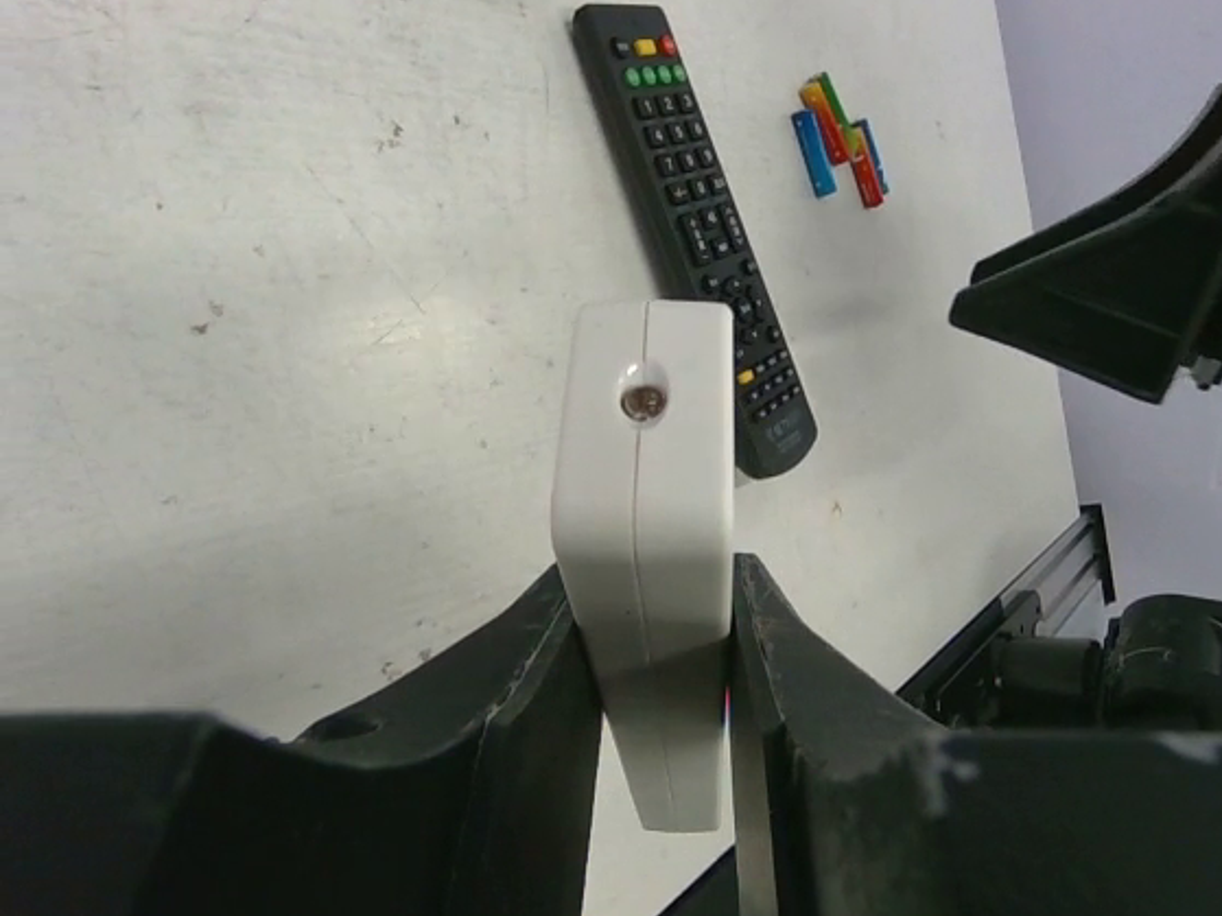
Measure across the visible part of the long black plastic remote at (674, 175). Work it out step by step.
Real span ≈ 18.3 cm
Edge pixels: (612, 5), (782, 471)
Apparent span = √((782 - 612)² + (471 - 5)²) = 496 px
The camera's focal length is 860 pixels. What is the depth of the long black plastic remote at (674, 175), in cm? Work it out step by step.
Depth = focal length × real span / apparent span = 860 × 18.3 / 496 = 31.7 cm
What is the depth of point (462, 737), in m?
0.070
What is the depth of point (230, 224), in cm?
20.6
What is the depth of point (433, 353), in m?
0.248
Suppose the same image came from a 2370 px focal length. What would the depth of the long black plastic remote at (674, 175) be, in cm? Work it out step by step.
Depth = focal length × real span / apparent span = 2370 × 18.3 / 496 = 87.4 cm
